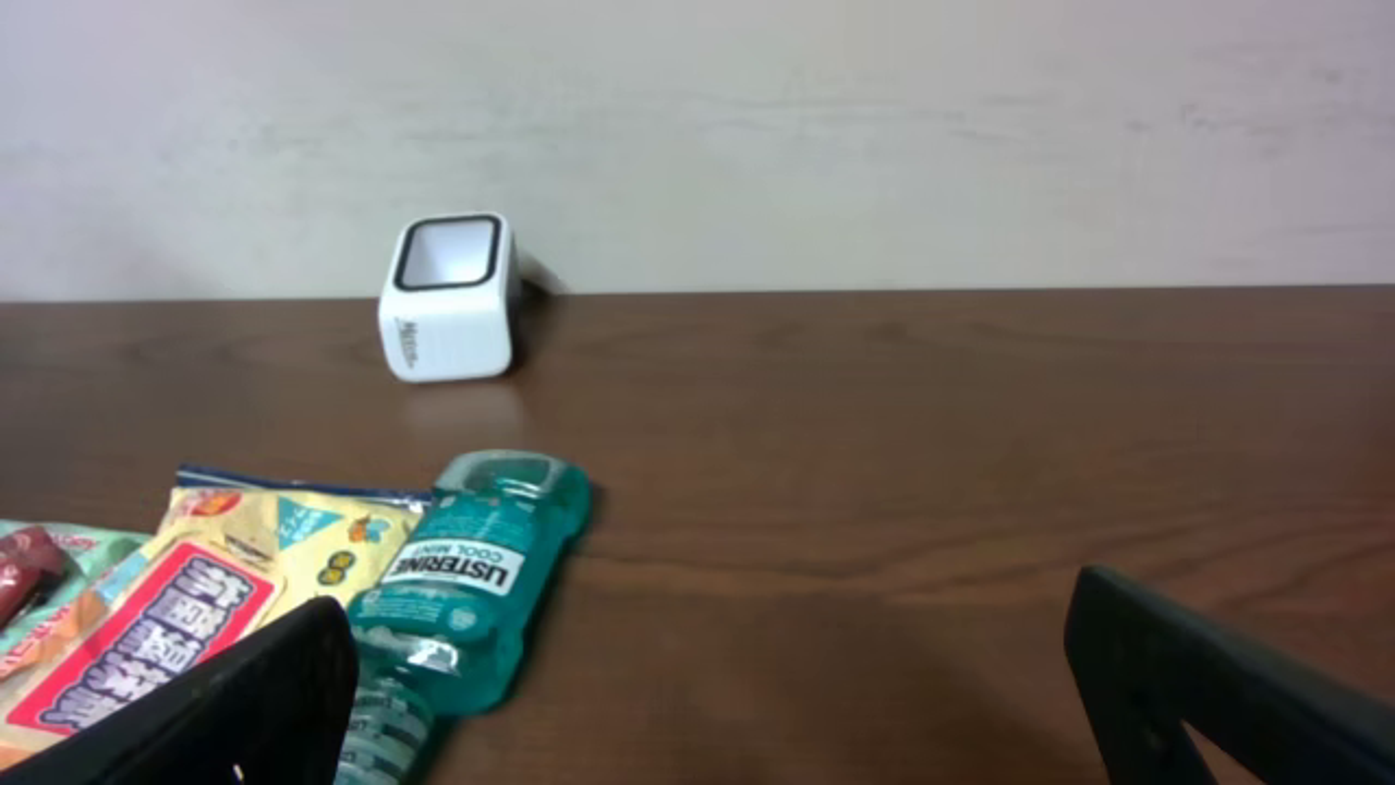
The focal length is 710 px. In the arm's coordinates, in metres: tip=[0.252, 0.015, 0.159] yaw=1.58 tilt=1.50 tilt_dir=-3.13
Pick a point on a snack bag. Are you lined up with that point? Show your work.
Snack bag: at (253, 552)
Going straight down, the gripper lands: below the image
Error right in the image ~ -0.199 m
Error up in the image ~ 0.169 m
Image right, in the arm's axes = (cos(yaw), sin(yaw)) = (cos(1.58), sin(1.58)) = (-0.009, 1.000)
Image up, in the arm's axes = (-sin(yaw), cos(yaw)) = (-1.000, -0.009)
Move = error right * image right + error up * image up = -0.199 * (-0.009, 1.000) + 0.169 * (-1.000, -0.009) = (-0.167, -0.201) m
New position = tip + move = (0.252, 0.015) + (-0.167, -0.201) = (0.085, -0.186) m
Length of the move = sqrt((-0.167)**2 + (-0.201)**2) = 0.261 m
Lined up (within 0.02 m)? 0.261 >= 0.02, so no
